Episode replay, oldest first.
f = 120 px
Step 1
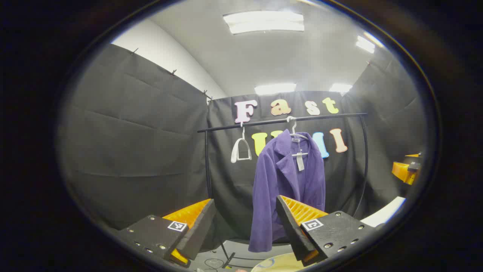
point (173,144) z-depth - 1.1 meters
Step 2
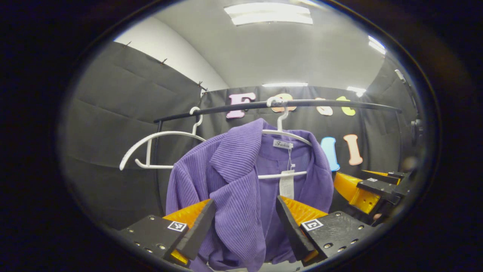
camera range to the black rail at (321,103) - 0.3 meters
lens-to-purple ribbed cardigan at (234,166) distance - 0.2 meters
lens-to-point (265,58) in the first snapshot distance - 2.1 meters
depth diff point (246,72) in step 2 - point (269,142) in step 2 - 2.2 meters
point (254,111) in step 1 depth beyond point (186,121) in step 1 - 0.3 meters
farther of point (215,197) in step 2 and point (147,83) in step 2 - point (147,83) in step 2
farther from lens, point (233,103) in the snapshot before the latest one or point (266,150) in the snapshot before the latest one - point (233,103) in the snapshot before the latest one
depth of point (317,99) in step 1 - 1.5 meters
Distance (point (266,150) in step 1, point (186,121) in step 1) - 1.2 meters
